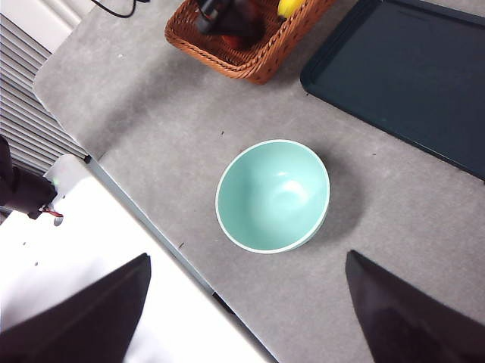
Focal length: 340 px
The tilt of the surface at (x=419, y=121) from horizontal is 1 deg.
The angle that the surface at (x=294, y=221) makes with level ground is 15 deg.
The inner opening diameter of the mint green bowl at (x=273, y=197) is 10.9 centimeters.
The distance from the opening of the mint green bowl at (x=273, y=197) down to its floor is 6.4 centimeters.
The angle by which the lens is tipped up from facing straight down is 32 deg.
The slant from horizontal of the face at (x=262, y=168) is 62 deg.
